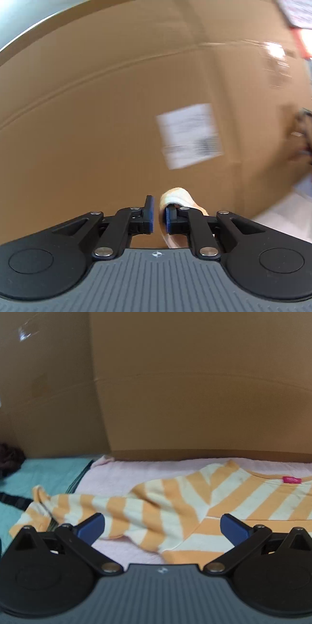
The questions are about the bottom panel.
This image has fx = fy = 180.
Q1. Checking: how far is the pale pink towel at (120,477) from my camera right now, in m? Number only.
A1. 0.280

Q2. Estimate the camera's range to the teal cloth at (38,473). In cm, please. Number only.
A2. 33.8

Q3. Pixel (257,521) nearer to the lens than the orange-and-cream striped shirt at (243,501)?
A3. Yes.

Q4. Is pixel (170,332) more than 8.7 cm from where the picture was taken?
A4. Yes.

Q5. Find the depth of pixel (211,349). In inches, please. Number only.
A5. 8.5

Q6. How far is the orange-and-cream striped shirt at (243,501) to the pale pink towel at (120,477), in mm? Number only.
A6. 184

